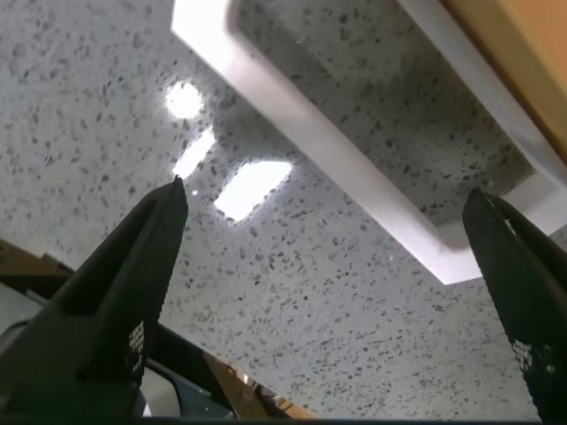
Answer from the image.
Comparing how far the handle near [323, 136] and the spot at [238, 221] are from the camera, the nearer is the handle near [323, 136].
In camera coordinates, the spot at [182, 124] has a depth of 6in.
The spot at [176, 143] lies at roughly 6in from the camera.
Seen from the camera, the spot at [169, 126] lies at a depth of 6in.
